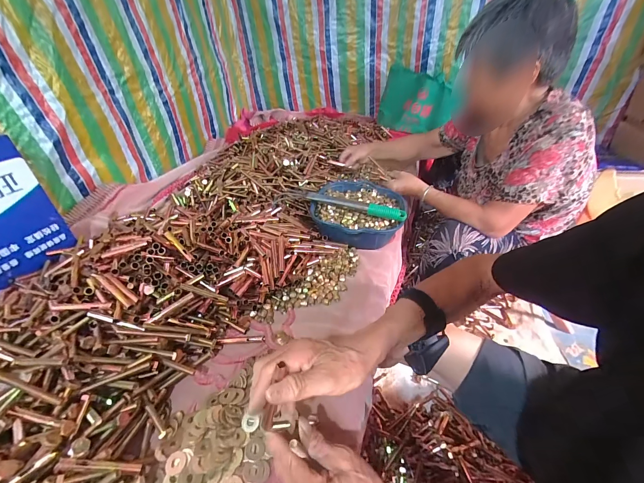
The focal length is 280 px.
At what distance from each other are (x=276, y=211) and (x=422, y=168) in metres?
0.892

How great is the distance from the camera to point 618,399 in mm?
303

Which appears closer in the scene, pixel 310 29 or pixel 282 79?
pixel 310 29

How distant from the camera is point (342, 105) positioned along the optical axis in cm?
145.5

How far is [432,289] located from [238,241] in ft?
1.336

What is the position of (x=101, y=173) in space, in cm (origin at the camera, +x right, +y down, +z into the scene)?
(-72.3, -22.5, 92.3)

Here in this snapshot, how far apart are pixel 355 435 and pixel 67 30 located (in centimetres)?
117.9

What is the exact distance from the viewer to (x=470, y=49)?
0.625 metres

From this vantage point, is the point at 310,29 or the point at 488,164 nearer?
the point at 488,164

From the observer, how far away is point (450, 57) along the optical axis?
1.222m

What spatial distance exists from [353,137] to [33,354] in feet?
3.798

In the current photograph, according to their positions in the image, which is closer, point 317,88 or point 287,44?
point 287,44

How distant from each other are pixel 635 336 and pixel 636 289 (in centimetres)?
5.0

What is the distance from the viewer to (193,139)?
1.263m

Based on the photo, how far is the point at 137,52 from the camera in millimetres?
940

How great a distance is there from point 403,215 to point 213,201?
571 millimetres

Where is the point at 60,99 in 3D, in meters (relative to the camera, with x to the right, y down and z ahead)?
(-0.721, -0.391, 0.776)

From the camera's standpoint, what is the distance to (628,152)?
1.199 meters

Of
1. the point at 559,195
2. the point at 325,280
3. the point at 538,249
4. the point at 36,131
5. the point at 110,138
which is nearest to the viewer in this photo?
the point at 538,249

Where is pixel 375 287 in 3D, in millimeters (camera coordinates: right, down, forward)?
(112, 97, 590)

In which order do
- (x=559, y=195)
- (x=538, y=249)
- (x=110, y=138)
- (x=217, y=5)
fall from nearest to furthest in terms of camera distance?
(x=538, y=249) < (x=559, y=195) < (x=110, y=138) < (x=217, y=5)

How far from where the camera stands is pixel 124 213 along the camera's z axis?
0.883 m

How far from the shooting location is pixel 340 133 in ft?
3.942
